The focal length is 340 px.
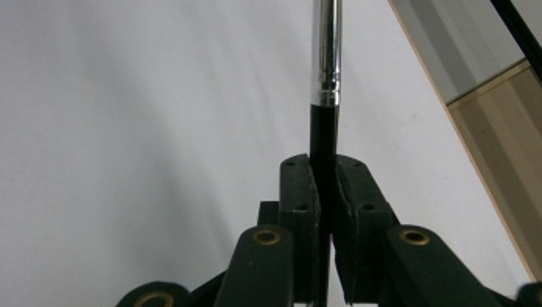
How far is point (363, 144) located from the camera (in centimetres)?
23.5

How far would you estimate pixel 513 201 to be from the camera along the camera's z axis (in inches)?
46.63

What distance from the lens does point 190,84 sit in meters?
0.161

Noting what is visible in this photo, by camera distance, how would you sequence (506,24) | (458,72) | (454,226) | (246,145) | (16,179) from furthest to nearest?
(458,72), (506,24), (454,226), (246,145), (16,179)

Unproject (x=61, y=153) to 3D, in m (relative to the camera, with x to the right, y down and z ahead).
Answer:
(-0.067, 0.000, 0.112)

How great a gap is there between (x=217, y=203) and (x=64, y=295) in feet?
0.194

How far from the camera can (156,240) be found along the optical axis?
117 mm

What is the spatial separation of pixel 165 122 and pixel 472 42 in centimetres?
146.4

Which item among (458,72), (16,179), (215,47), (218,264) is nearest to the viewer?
(16,179)

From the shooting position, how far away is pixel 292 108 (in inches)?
7.93

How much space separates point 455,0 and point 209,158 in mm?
1538

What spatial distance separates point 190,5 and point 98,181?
115 millimetres

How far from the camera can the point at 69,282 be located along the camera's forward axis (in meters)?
0.097

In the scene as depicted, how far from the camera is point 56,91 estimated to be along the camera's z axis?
121 millimetres

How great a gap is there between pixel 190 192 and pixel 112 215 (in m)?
0.030

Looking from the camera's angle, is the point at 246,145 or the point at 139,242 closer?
the point at 139,242

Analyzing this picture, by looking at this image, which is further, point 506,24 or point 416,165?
point 506,24

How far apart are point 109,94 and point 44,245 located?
0.196ft

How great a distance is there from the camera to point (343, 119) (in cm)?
23.4

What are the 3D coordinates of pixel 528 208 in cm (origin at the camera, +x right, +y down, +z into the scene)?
(92.3, 19.5, 114.3)

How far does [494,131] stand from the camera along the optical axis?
4.036ft

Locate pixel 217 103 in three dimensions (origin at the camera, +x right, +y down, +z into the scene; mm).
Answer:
(-26, -24, 166)

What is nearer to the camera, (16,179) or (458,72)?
(16,179)
